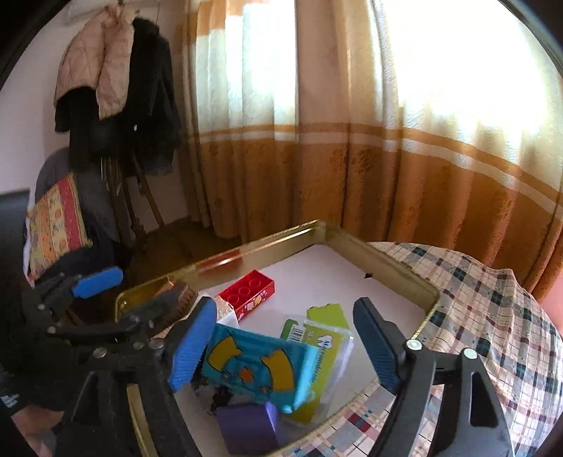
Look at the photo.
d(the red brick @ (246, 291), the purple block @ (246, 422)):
14.1 centimetres
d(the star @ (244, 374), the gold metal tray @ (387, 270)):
19.8 centimetres
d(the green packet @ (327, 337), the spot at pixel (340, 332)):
0.9 centimetres
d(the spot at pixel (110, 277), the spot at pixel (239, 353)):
14.6 centimetres
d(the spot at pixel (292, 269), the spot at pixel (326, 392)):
17.8 centimetres
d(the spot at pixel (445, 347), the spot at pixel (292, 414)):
18.3 centimetres
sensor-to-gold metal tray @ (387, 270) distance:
23.5 centimetres
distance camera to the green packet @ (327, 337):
13.2 centimetres
